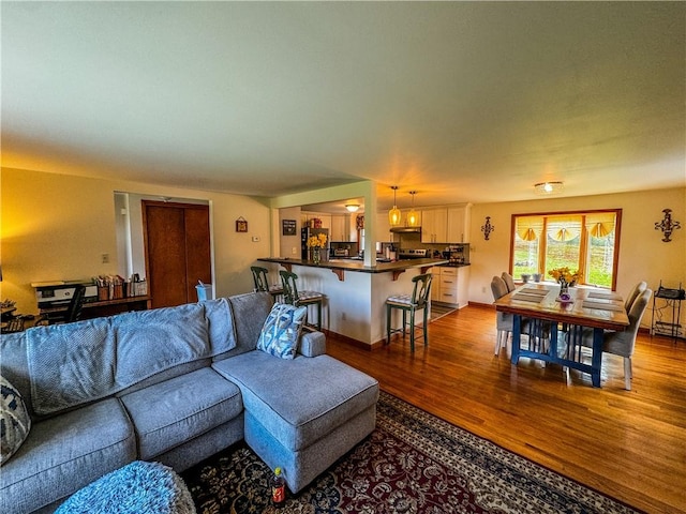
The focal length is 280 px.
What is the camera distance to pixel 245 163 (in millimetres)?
2781

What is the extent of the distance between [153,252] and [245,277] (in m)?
1.57

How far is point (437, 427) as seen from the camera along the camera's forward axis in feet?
7.01

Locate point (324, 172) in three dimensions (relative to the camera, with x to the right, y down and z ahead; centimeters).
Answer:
(-21, -95, 318)

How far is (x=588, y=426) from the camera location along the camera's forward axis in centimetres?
217

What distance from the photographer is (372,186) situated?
141 inches

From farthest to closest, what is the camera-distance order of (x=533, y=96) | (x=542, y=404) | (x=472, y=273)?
(x=472, y=273), (x=542, y=404), (x=533, y=96)

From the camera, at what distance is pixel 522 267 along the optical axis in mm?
5609

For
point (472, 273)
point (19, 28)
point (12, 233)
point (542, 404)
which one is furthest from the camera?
point (472, 273)

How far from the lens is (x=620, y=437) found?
2051mm

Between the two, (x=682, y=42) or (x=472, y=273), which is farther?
(x=472, y=273)

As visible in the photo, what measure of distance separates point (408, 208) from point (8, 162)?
6298 millimetres

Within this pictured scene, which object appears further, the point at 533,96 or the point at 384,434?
the point at 384,434

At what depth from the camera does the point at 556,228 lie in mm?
5184

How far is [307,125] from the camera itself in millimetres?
1860

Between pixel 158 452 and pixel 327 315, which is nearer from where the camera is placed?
pixel 158 452

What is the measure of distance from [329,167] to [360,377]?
6.71 ft

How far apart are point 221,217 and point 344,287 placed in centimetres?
242

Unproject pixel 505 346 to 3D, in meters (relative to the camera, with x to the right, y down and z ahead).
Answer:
(2.17, 1.19, 3.74)

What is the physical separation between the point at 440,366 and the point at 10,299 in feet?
15.5

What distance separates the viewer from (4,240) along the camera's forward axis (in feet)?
9.64

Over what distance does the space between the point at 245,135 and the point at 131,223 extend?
3.80 meters

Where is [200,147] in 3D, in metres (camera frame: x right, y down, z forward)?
(-1.17, -0.90, 2.31)
